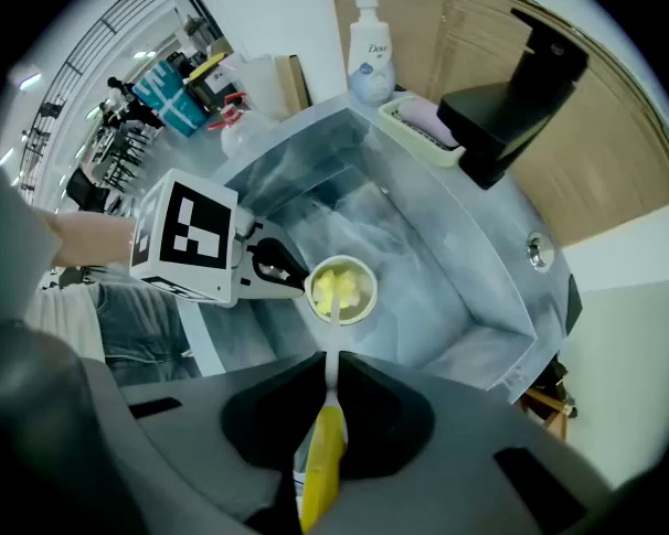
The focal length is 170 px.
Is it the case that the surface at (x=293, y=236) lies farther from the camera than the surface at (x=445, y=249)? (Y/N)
Y.
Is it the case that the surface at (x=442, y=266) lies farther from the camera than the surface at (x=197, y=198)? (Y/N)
Y.
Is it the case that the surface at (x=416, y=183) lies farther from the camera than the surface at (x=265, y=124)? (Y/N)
N.
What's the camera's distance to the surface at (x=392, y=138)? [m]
0.182 meters.
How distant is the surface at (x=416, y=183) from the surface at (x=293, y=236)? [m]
0.235 meters.
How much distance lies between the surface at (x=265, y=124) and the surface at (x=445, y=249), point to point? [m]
0.772 meters.
